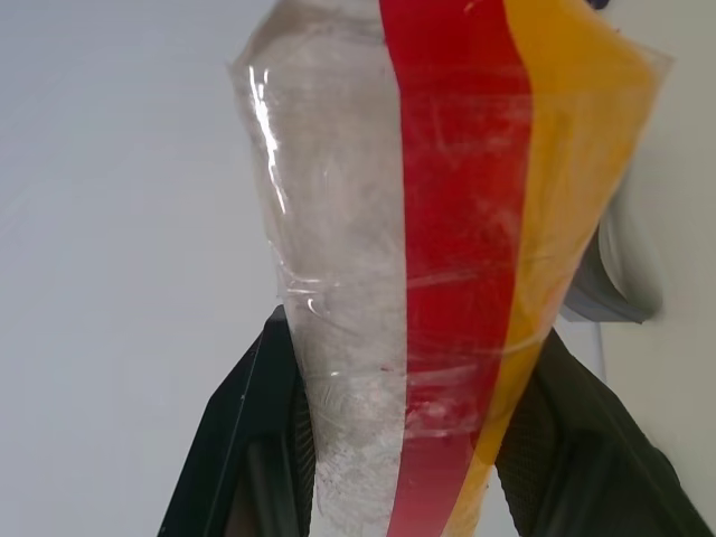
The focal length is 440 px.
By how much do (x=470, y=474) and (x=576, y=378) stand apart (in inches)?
1.02

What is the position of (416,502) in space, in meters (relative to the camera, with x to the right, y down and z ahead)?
(0.011, 0.043, 0.081)

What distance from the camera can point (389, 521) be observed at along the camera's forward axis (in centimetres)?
8.5

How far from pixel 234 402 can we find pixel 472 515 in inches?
2.14

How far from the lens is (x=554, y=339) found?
2.71 inches

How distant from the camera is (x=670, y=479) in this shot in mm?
60

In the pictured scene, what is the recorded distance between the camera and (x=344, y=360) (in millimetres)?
65

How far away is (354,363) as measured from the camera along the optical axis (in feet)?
0.212

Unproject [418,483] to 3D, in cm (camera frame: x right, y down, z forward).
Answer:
(1.1, 3.7, 7.7)

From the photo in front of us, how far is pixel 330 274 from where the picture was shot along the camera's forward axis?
0.199 feet

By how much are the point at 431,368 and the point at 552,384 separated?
0.056ft

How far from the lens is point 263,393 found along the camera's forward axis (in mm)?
64

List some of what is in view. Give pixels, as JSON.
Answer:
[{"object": "bottle", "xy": [448, 224]}]

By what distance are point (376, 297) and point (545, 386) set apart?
2.7 centimetres

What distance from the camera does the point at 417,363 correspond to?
63 millimetres
